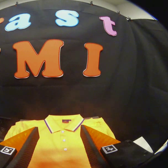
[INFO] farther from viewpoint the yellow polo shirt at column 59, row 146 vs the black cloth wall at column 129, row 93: the black cloth wall
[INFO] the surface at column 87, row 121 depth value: 14.0 inches
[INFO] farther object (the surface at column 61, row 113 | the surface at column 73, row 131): the surface at column 61, row 113
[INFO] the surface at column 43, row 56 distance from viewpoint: 21.6 inches
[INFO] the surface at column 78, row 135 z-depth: 10.6 inches
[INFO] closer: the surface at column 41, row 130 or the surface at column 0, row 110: the surface at column 41, row 130
